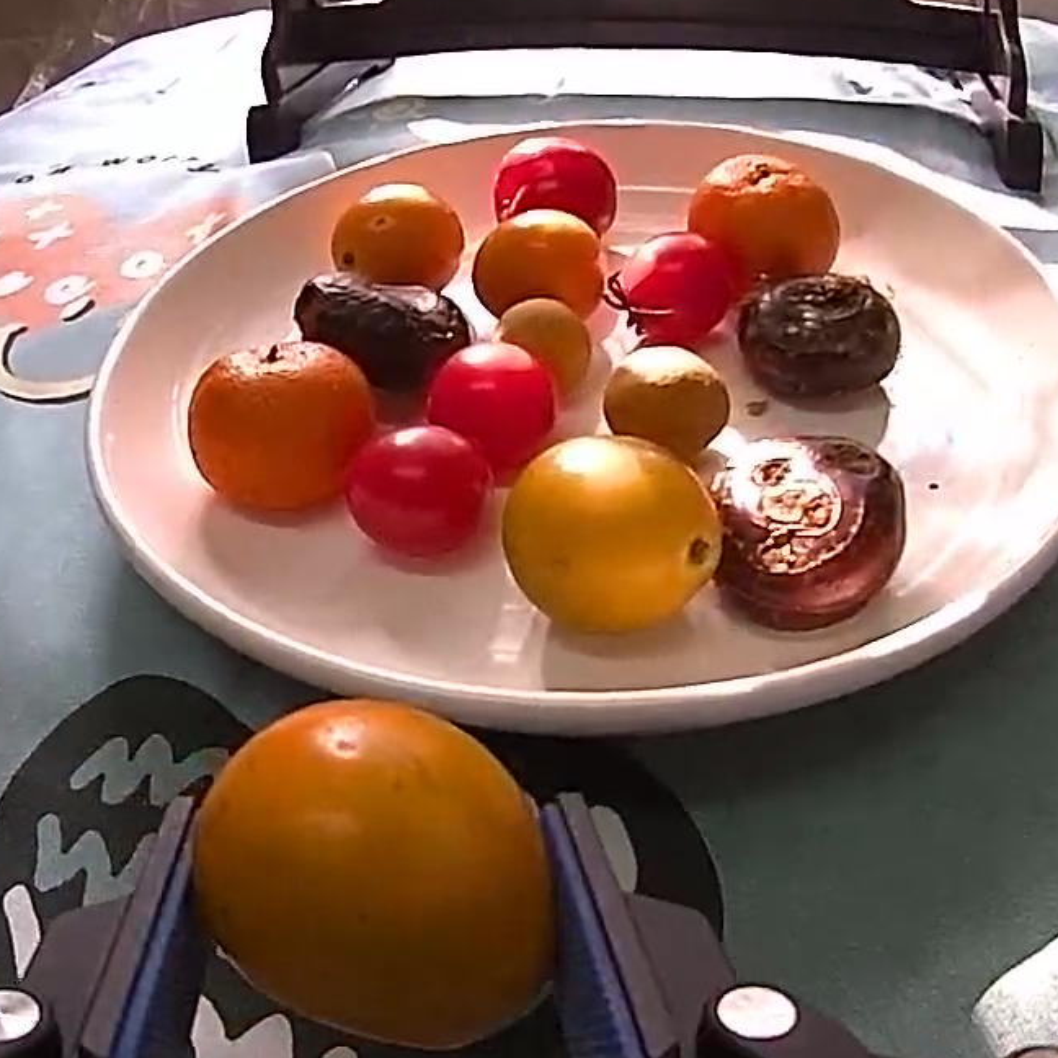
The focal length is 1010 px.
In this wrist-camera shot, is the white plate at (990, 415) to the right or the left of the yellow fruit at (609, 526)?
right

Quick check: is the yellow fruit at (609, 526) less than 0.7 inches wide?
no

